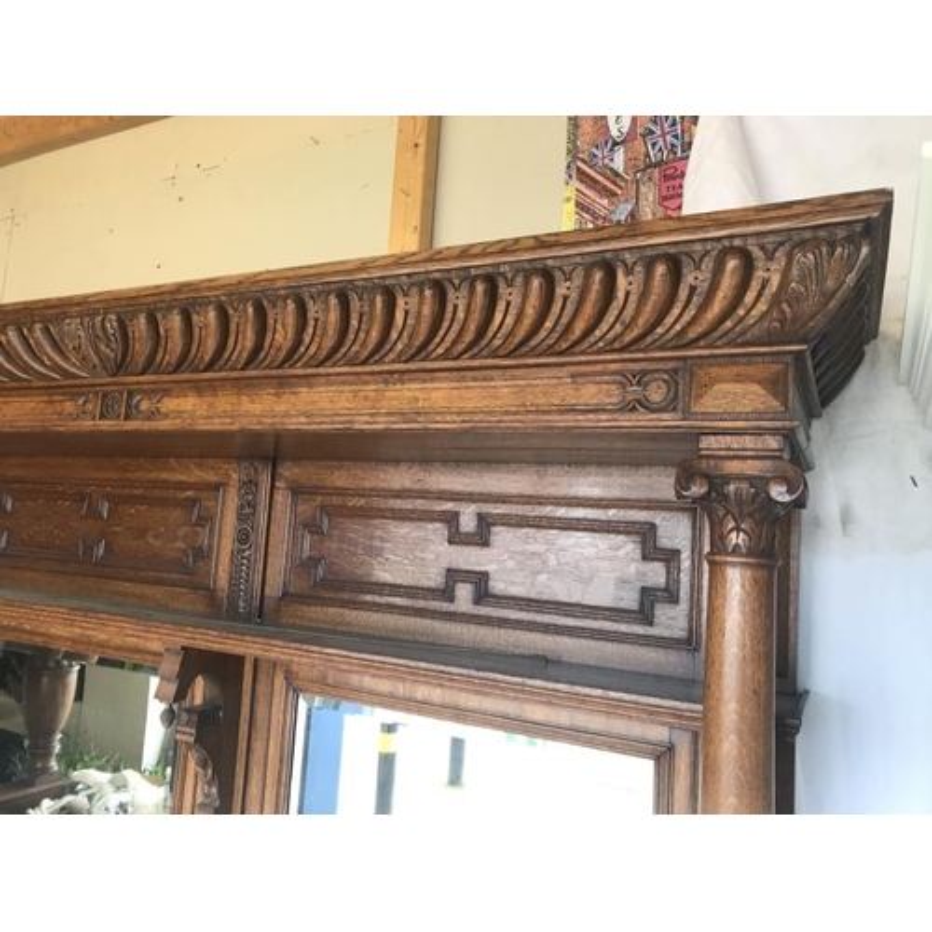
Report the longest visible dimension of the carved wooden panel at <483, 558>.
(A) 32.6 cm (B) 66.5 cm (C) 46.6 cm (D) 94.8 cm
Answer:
C
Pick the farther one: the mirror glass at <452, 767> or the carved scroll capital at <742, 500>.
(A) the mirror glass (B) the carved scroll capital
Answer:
A
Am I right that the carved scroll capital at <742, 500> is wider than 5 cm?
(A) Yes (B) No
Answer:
A
